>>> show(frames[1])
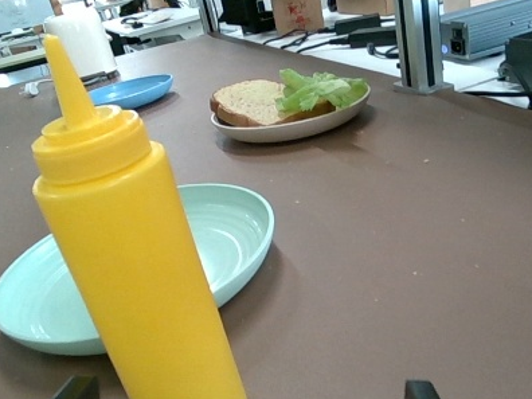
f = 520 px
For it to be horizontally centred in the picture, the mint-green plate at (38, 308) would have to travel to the right.
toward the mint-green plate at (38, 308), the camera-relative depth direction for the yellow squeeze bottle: farther
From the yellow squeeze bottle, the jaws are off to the right as seen in the photo.
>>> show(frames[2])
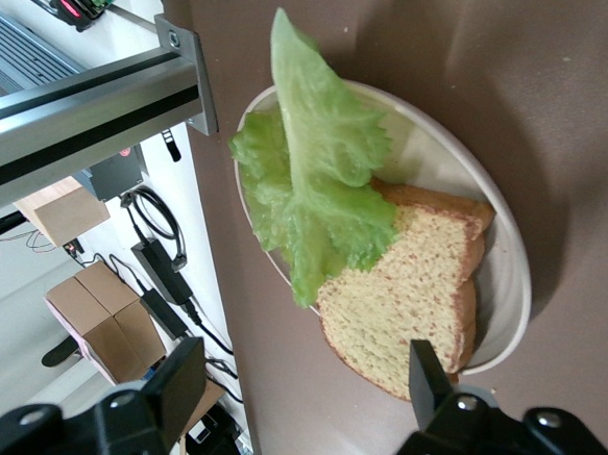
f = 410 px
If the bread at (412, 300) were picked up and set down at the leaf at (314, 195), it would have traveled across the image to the left.
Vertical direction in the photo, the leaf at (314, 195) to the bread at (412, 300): down.
